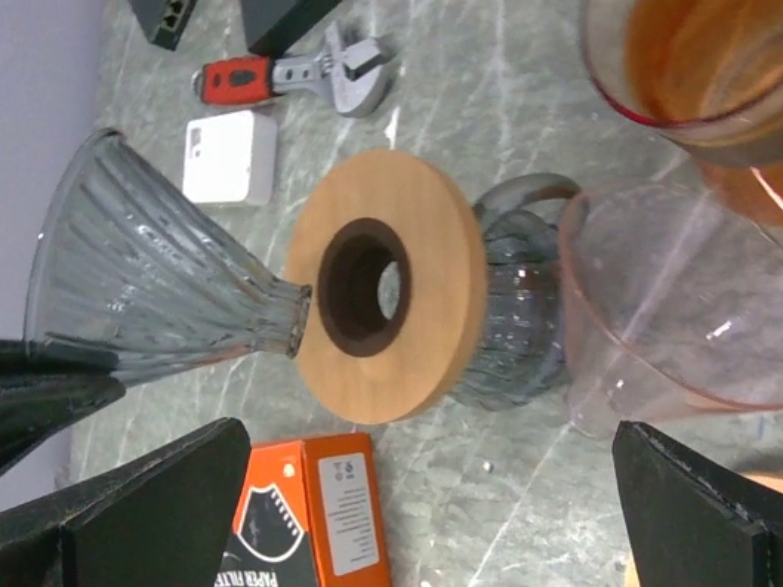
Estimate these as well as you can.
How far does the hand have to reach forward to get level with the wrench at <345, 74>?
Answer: 33.7 cm
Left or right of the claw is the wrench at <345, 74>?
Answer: Left
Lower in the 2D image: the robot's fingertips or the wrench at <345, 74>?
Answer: The robot's fingertips
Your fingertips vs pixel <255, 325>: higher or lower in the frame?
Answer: Lower
